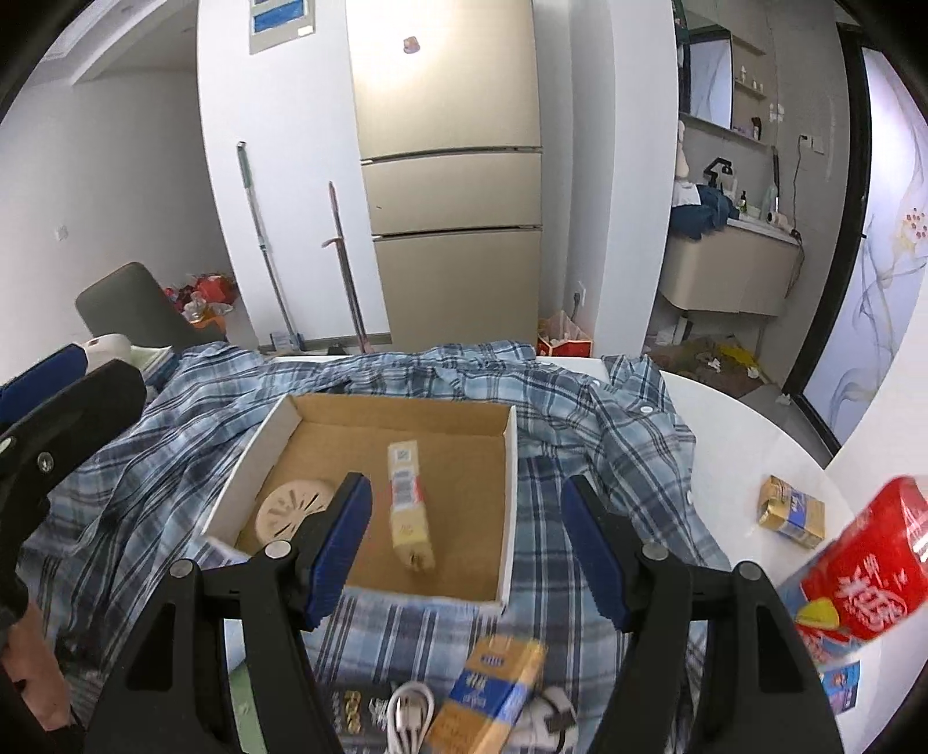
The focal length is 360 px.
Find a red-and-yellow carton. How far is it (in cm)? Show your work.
Position in the image: (409, 511)
Endpoints: (390, 509), (425, 504)
Size in the image = sqrt((425 - 390)**2 + (509 - 504)**2) = 35 px
Physical size ~ 2.3 cm
Depth = focal length * physical size / size in the image = 360 * 2.3 / 35 = 23.7 cm
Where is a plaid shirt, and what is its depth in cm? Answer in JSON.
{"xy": [604, 418], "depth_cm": 29.9}
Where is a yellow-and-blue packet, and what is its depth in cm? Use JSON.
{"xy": [493, 691], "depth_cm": 14.0}
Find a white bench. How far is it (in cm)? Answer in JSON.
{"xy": [749, 441], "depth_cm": 31.1}
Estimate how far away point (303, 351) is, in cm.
182.1
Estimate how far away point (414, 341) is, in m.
1.26
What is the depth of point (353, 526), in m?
0.09
